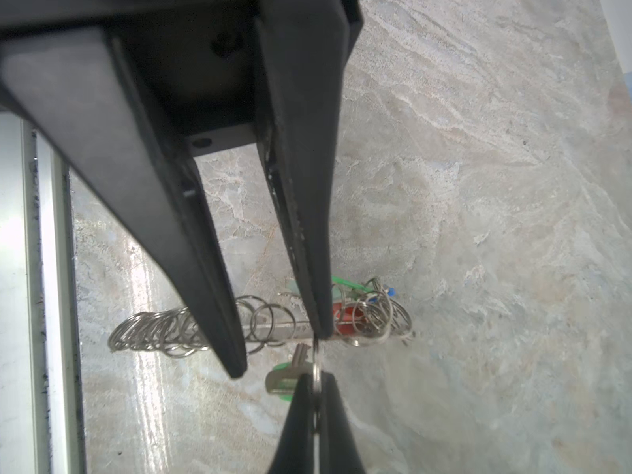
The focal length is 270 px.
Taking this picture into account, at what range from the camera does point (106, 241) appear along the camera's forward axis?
211mm

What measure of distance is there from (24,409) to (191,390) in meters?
0.109

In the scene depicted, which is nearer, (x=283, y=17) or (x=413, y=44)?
(x=283, y=17)

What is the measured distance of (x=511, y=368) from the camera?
0.279 meters

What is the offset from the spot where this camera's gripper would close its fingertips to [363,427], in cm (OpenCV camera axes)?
(4.3, 10.7, 14.1)

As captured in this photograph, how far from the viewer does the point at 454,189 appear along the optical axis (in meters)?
0.296

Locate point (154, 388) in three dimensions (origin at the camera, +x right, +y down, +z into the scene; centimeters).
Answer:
(-12.3, 10.8, 20.4)

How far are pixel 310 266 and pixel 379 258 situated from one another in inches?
7.89

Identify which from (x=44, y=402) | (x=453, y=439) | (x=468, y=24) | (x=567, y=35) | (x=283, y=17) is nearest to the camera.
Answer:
(x=283, y=17)

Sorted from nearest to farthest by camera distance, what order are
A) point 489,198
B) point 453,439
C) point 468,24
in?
point 453,439 → point 489,198 → point 468,24

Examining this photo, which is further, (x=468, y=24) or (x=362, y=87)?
(x=468, y=24)

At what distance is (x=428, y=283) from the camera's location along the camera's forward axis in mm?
271

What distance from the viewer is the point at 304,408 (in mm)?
76

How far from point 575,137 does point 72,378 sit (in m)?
0.588

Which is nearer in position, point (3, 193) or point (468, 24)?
point (3, 193)

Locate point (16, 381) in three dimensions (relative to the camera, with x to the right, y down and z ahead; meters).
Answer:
(-0.211, 0.096, 0.187)

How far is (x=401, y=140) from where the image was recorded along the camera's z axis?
0.948 ft

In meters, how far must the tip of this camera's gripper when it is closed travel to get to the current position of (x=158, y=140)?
0.086

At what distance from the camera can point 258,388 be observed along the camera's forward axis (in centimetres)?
22.0

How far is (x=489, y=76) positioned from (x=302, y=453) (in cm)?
42.1

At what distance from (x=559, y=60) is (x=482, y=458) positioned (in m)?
0.476

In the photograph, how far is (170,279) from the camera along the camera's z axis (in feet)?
0.204

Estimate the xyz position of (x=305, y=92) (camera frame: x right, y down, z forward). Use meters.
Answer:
(-0.003, -0.031, 0.061)

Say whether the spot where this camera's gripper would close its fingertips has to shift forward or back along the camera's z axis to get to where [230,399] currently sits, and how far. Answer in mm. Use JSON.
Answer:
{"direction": "forward", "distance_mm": 120}

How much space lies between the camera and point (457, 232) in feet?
0.945

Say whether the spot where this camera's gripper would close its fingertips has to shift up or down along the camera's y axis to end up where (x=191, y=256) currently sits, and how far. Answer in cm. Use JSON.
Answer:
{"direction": "up", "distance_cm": 4.6}
